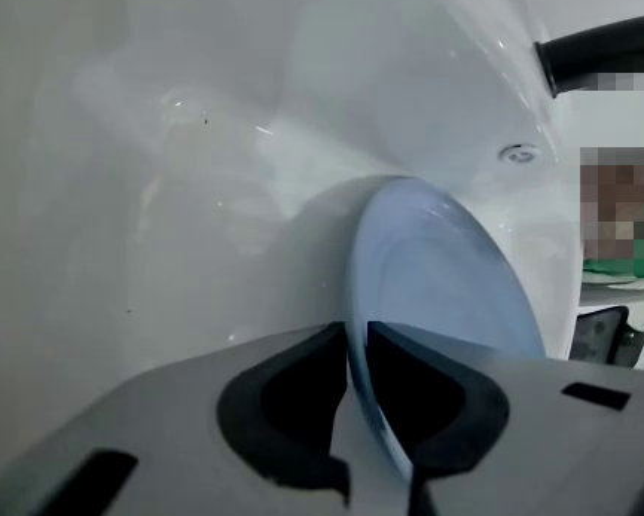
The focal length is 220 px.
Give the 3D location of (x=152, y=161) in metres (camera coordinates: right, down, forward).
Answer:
(-0.075, -0.038, 0.081)

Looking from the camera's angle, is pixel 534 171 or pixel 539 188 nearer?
pixel 534 171

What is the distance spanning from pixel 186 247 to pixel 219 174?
3.7cm

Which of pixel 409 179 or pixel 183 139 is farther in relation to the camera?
pixel 409 179

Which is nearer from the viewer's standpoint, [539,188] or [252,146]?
[252,146]

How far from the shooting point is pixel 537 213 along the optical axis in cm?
21.2

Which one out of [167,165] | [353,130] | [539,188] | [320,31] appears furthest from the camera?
[539,188]

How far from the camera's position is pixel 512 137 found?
0.100 meters

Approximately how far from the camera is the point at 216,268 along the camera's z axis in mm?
108

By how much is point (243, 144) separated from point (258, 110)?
1.9cm

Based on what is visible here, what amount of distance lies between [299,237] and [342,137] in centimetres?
6.5

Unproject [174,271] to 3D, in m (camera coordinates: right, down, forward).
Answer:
(-0.068, 0.008, 0.098)

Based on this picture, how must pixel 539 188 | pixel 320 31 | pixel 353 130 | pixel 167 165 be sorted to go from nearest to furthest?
pixel 320 31
pixel 167 165
pixel 353 130
pixel 539 188

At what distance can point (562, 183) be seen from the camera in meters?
0.142

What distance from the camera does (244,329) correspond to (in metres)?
0.119

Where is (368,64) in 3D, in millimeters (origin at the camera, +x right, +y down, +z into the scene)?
(17, -80, 71)

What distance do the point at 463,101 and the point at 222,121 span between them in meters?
0.122

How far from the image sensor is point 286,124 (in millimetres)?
106

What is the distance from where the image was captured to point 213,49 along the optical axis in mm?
62

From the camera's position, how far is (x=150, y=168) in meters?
0.082

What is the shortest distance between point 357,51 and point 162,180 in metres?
0.099

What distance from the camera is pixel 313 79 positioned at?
0.267 ft

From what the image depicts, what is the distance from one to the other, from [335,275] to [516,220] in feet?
0.902
